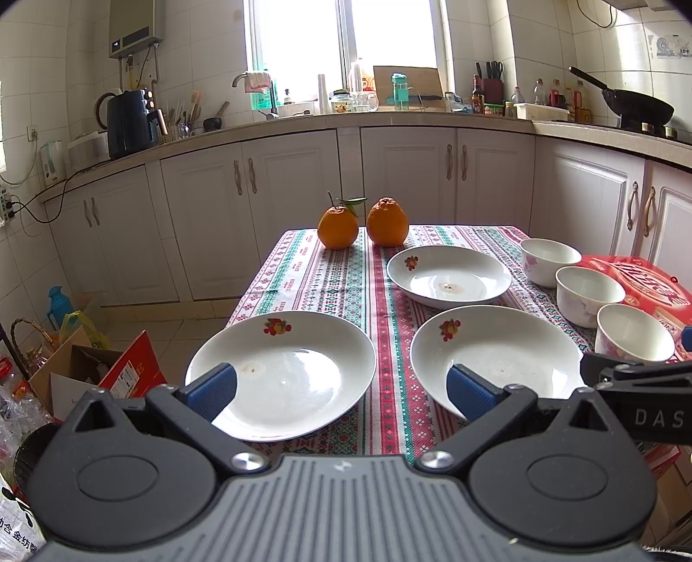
Quick one: depth of point (71, 352)? Report lengths in metres.
around 0.74 m
is point (132, 282) behind point (320, 432) depth-wise
True or false?
true
I'd like the distance from the camera to point (337, 305). Report lengths in metres.
around 0.44 m
distance from camera to point (288, 221)? Report lengths in metres.
around 1.28 m
